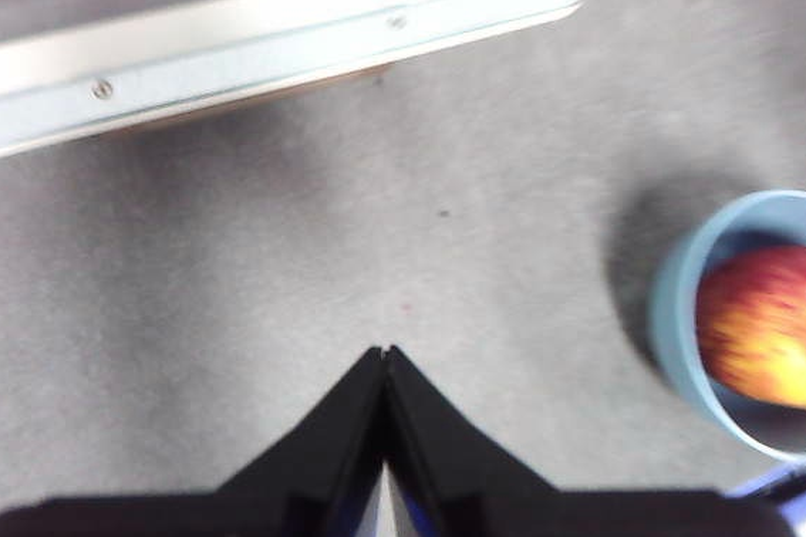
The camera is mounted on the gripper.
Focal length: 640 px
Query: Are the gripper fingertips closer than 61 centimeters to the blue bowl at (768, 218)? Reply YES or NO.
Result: YES.
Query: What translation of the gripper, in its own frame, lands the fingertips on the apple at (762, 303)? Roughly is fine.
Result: Right 16 centimeters, then down 5 centimeters, then forward 14 centimeters.
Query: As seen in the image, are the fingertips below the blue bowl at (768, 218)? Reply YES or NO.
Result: YES.
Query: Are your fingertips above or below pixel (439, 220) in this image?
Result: Below.
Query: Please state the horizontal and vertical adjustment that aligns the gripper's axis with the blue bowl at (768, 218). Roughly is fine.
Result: Right 18 centimeters, then down 3 centimeters.
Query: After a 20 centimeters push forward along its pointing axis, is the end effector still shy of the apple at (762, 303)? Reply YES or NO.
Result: NO.
